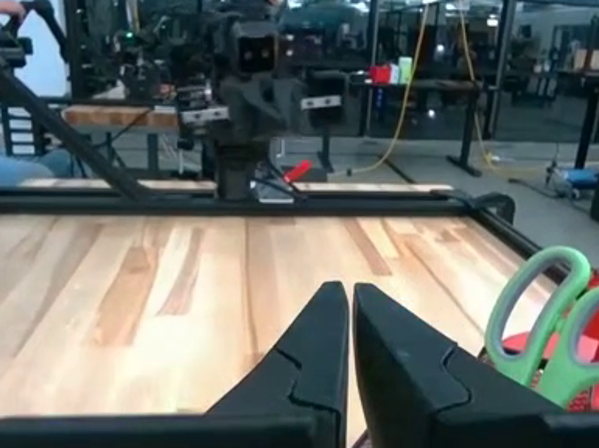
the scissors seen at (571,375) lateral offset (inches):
right 4.3
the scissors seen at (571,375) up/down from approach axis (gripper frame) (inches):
down 3.7
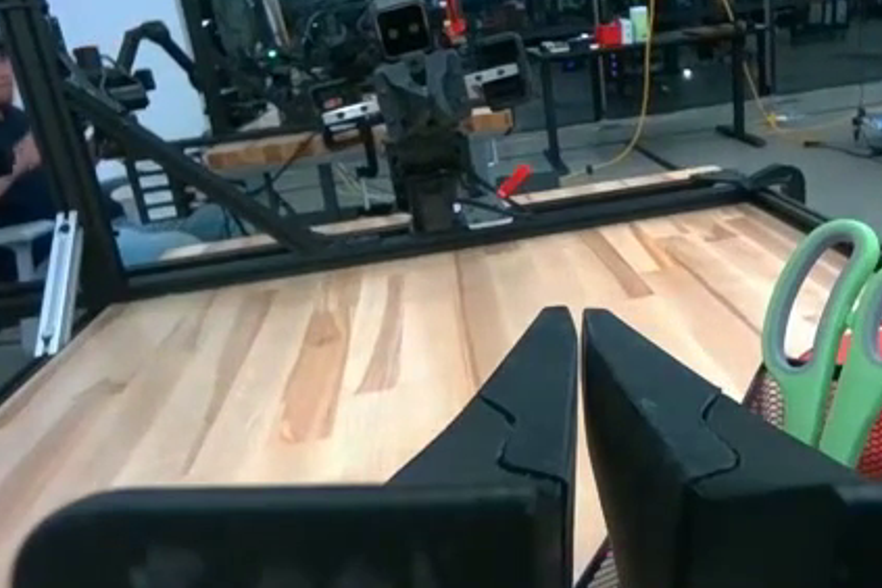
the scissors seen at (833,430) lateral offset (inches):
right 4.0
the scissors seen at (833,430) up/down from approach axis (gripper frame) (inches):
down 4.1
